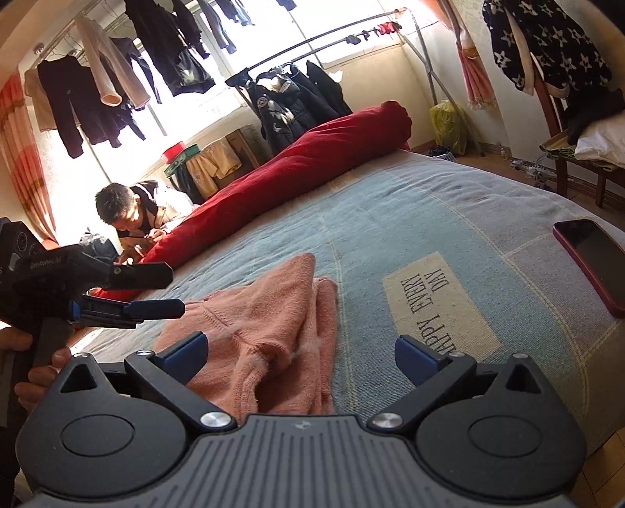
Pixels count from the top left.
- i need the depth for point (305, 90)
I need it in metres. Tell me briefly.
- About 1.70m.
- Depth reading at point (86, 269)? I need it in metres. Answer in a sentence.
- I'd estimate 0.15m.
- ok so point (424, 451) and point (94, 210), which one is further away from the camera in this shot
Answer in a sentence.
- Point (94, 210) sits farther back.
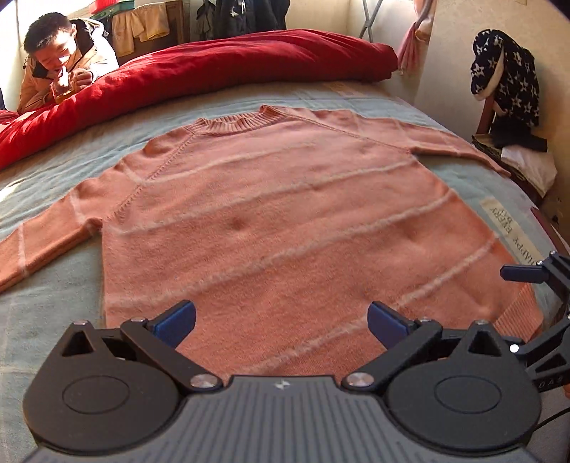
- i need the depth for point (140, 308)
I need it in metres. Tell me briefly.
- About 0.20m.
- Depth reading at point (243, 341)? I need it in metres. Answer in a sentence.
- I'd estimate 0.19m.
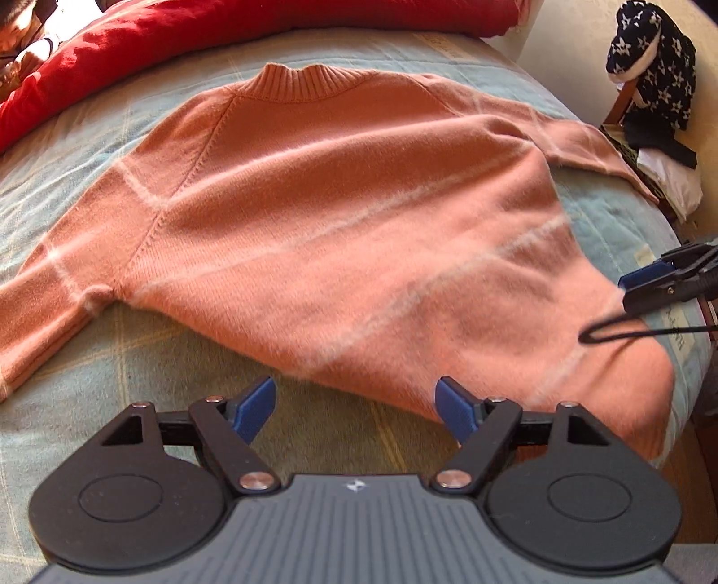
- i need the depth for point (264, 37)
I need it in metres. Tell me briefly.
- About 0.42m.
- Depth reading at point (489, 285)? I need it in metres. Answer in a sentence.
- I'd estimate 0.19m.
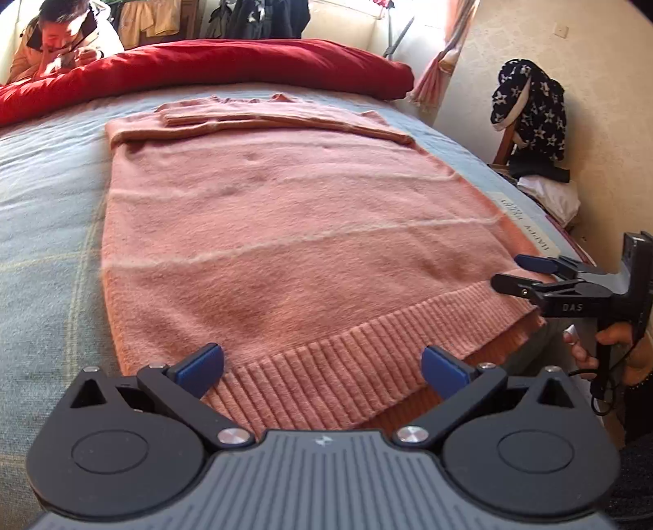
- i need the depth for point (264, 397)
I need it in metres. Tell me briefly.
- About 0.14m.
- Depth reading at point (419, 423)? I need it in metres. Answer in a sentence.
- I'd estimate 0.06m.
